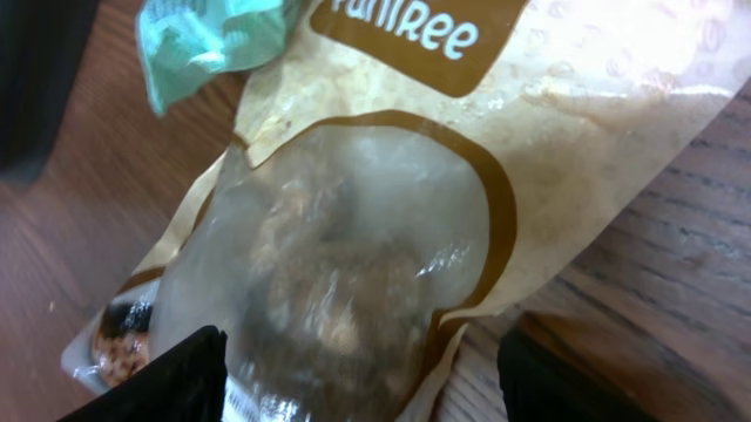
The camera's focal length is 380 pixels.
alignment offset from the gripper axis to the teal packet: 4.9cm left and 7.0cm up.
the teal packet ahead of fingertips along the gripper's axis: 4.8cm.
